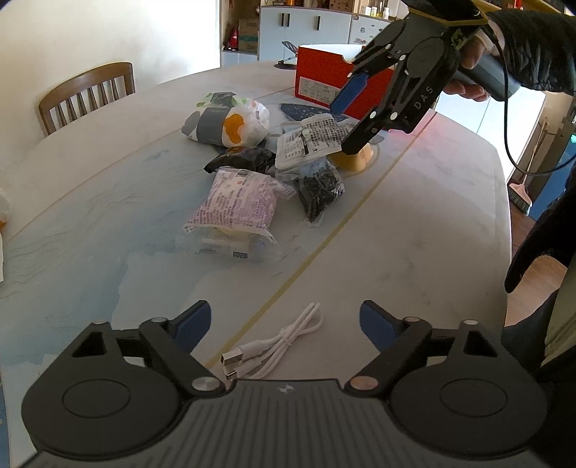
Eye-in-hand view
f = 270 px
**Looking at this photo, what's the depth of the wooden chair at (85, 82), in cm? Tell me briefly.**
In this image, the depth of the wooden chair at (85, 82) is roughly 74.4 centimeters.

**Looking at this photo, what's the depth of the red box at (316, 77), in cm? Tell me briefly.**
In this image, the depth of the red box at (316, 77) is roughly 42.1 centimeters.

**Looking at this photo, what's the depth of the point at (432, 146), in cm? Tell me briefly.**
In this image, the depth of the point at (432, 146) is roughly 38.9 centimeters.

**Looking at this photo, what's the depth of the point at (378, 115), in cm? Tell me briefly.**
In this image, the depth of the point at (378, 115) is roughly 18.4 centimeters.

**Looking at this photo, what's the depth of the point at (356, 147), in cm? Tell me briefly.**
In this image, the depth of the point at (356, 147) is roughly 22.8 centimeters.

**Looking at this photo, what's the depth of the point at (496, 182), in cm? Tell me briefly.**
In this image, the depth of the point at (496, 182) is roughly 34.3 centimeters.

